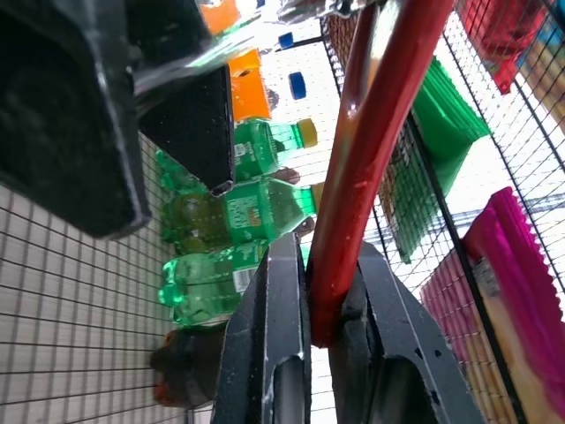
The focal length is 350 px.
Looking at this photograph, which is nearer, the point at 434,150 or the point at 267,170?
the point at 434,150

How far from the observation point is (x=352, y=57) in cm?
6.1

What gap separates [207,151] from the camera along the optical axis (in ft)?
0.37

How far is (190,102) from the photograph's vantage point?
110mm

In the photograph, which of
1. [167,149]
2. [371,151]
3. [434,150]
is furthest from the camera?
[434,150]

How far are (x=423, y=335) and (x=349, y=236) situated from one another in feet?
0.07

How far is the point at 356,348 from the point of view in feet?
0.20

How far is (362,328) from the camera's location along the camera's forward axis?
6.4 centimetres

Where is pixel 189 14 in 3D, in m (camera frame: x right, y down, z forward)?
(-0.019, -0.040, 0.070)

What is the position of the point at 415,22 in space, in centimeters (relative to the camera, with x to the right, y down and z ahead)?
(1.9, -2.7, 5.0)

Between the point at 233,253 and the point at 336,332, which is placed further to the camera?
the point at 233,253

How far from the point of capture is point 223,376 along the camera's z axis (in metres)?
0.06

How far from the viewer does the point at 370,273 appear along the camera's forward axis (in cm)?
7.3

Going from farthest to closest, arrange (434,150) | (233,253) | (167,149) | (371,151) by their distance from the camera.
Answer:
(233,253) > (434,150) > (167,149) > (371,151)

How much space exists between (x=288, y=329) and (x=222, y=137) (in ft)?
0.23

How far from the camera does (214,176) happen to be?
4.47 inches

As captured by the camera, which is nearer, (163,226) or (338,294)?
(338,294)

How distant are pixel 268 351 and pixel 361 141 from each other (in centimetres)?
3.8

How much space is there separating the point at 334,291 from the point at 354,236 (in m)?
0.01

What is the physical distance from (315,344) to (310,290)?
0.01 m

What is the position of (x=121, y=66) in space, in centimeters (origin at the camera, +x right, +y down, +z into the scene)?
(-2.1, -1.9, 4.5)

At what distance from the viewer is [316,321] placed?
71 millimetres

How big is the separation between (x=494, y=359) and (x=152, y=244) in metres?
0.29
